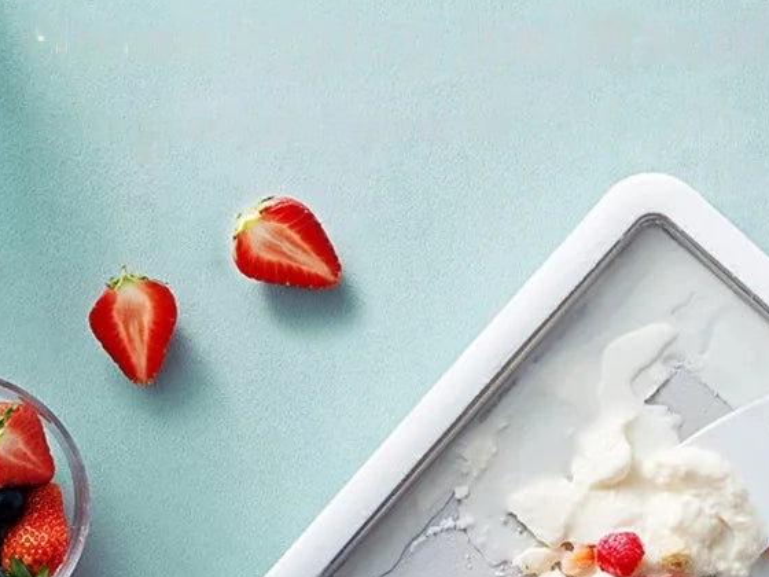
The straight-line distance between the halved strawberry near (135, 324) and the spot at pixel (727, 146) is 24.6 cm.
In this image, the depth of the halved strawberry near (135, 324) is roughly 93.3 cm.
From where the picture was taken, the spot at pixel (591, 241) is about 88.5 cm away.
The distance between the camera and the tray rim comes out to 88.1 cm.
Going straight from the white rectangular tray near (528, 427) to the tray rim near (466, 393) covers 2.9 cm.
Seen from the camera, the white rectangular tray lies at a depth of 89.4 cm.
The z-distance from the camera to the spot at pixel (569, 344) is 89.6 cm.
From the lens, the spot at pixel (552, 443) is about 89.3 cm away.
